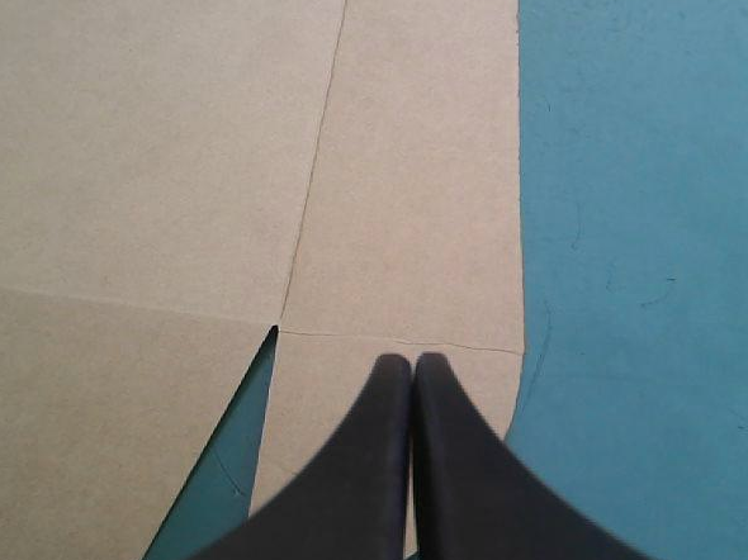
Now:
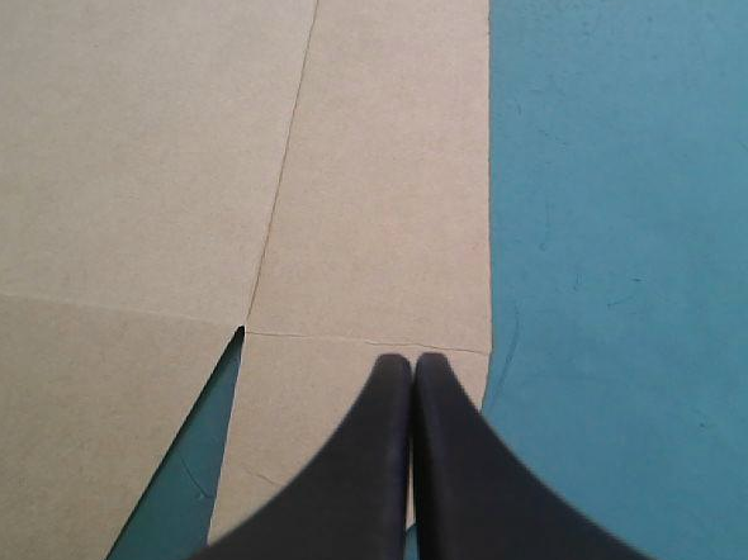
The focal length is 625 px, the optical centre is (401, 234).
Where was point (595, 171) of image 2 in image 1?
[627, 169]
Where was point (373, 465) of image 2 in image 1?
on the gripper
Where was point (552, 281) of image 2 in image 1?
[584, 281]
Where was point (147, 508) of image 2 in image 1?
[185, 505]
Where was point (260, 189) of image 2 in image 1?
[291, 189]
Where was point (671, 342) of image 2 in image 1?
[707, 343]
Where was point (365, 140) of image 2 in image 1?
[395, 140]
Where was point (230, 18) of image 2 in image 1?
[260, 20]
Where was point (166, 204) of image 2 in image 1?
[200, 205]
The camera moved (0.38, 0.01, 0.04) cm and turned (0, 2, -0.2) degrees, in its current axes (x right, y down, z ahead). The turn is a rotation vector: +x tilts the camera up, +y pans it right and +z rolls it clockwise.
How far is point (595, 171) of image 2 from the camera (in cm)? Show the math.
In image 1: (627, 169)
Lens distortion: small
With the camera's turn undone = (627, 169) rotated by (0, -2, 0.2) degrees = (603, 171)
Disparity in x = 603 − 595 = 8 px, too small to triangulate
Depth ≈ 31.1 cm
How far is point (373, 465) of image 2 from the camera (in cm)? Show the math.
In image 1: it moves with the camera, so can't triangulate
Depth ≈ 8.0 cm
